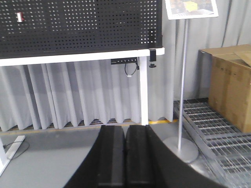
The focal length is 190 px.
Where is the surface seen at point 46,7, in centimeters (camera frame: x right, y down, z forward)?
(-33.2, -34.3, 83.7)

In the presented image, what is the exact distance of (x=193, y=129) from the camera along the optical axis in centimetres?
148.7

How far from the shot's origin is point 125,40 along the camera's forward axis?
0.916 m

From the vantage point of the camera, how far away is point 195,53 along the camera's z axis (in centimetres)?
179.1

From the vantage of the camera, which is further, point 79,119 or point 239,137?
point 79,119

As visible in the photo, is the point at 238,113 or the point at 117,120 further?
the point at 117,120

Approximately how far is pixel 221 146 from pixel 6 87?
5.615 ft

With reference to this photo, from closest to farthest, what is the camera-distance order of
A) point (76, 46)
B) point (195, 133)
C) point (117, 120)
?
point (76, 46), point (195, 133), point (117, 120)

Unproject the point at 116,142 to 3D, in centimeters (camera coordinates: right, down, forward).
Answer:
(-0.4, 2.6, 9.4)

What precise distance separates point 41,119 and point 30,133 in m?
0.176

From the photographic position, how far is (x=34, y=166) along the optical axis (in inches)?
55.49

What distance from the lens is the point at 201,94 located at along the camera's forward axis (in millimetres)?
1995

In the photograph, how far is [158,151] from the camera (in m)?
0.086

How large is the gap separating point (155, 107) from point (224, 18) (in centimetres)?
98.0

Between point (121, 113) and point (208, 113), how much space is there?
29.25 inches

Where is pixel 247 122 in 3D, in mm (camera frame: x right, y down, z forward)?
(806, 231, 1292)

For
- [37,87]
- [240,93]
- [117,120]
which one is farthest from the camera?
[117,120]

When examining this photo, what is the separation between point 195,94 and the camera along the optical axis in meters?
1.985

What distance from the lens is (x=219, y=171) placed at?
1185mm

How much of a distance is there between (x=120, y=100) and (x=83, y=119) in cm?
41.8

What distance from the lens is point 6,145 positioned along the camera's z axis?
164.8 cm

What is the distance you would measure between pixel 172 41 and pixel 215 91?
53.0 centimetres

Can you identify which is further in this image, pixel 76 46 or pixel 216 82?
pixel 216 82
